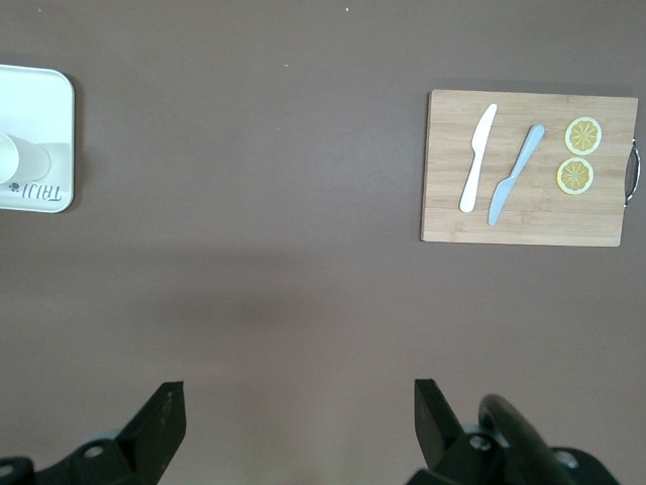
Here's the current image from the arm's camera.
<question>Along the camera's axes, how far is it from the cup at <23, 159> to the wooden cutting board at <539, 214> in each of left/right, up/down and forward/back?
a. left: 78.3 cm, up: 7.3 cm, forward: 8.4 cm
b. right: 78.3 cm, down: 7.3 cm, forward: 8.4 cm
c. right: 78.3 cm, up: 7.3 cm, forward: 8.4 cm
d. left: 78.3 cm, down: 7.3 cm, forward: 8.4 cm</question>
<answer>b. right: 78.3 cm, down: 7.3 cm, forward: 8.4 cm</answer>
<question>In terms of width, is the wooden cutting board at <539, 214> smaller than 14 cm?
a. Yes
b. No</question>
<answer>b. No</answer>
